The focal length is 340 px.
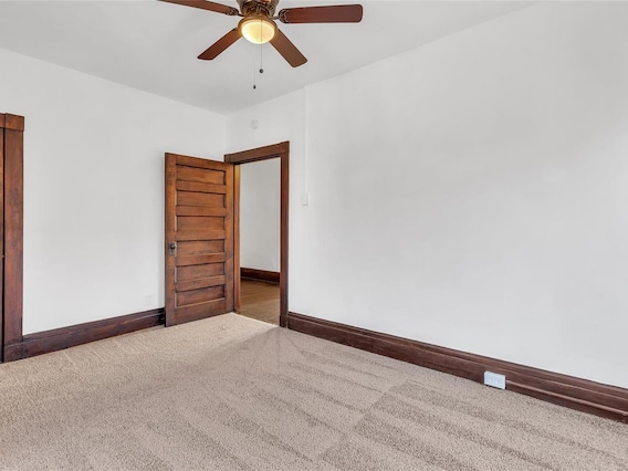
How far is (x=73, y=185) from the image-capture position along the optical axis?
10.6 ft

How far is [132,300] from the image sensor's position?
3.72m

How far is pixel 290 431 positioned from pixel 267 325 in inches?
83.3

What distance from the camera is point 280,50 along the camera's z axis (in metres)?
2.32

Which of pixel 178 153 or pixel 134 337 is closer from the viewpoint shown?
pixel 134 337

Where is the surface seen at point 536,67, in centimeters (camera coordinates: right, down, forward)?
(154, -116, 241)

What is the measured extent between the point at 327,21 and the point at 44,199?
293 centimetres

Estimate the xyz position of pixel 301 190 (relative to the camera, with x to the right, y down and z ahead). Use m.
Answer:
(-0.15, -0.50, 3.80)

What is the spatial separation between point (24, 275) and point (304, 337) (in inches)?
105

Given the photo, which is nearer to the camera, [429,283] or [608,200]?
[608,200]

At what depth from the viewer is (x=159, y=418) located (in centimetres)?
203

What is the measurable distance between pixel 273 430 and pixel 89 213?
2.82m

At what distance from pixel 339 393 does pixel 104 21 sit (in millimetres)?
3223

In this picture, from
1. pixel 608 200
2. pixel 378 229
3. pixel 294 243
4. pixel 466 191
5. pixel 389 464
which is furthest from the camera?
pixel 294 243

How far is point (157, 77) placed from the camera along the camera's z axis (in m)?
3.43

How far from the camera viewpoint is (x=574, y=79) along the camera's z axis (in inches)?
90.2

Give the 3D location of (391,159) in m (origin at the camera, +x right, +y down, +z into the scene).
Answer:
(0.70, -0.69, 3.10)

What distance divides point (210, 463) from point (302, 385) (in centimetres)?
94

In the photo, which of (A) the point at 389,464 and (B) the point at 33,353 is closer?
(A) the point at 389,464

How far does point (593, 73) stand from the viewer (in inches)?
88.0

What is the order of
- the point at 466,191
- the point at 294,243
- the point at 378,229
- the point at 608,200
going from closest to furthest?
the point at 608,200 → the point at 466,191 → the point at 378,229 → the point at 294,243

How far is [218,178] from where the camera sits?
4390 millimetres

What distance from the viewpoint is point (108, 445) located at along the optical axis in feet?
5.83
